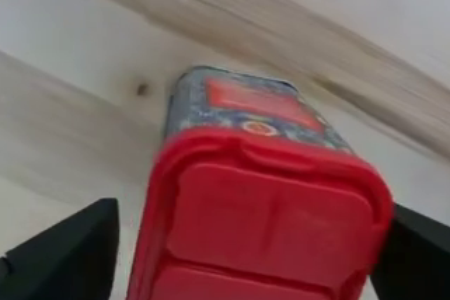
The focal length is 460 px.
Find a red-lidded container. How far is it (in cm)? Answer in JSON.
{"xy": [269, 208], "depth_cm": 8.5}
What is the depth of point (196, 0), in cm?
15.1
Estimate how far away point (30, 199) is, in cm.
17.4
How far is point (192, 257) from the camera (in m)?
0.088
